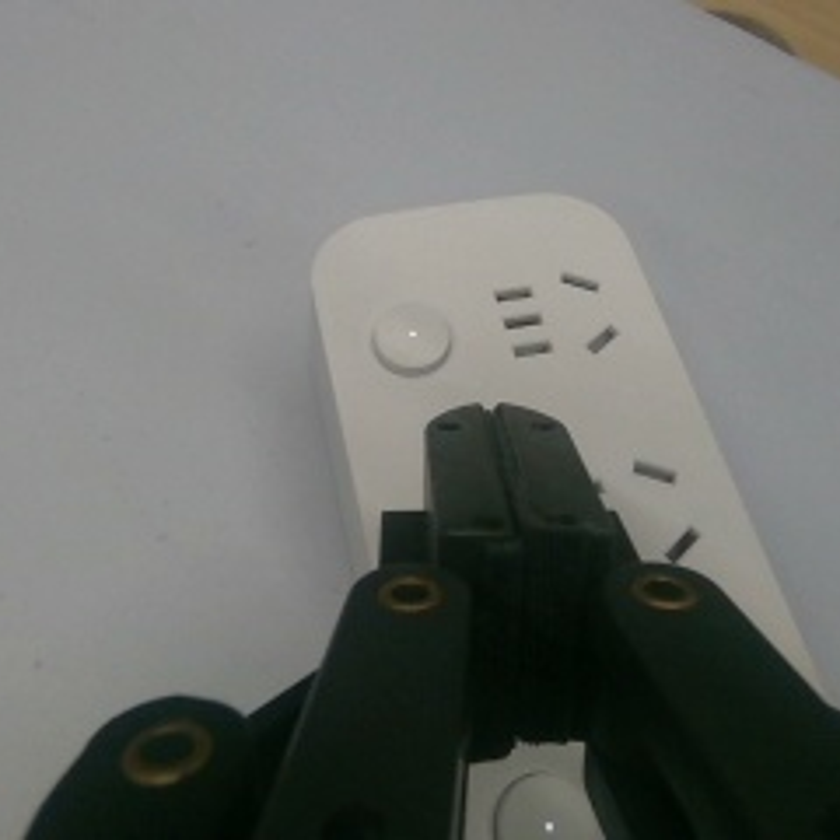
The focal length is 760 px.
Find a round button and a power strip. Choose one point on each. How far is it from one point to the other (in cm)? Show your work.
Round button: at (411, 341), depth: about 14.1 cm
Power strip: at (488, 316), depth: about 14.6 cm
Offset in the image plane: about 1.6 cm
Depth offset = 14.6 - 14.1 = 0.5 cm
Total distance = sqrt(offset in the image plane^2 + depth offset^2) = sqrt(1.6^2 + 0.5^2) = 1.7 cm
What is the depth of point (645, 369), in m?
0.144
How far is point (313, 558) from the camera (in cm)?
15.4
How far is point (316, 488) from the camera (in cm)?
16.1
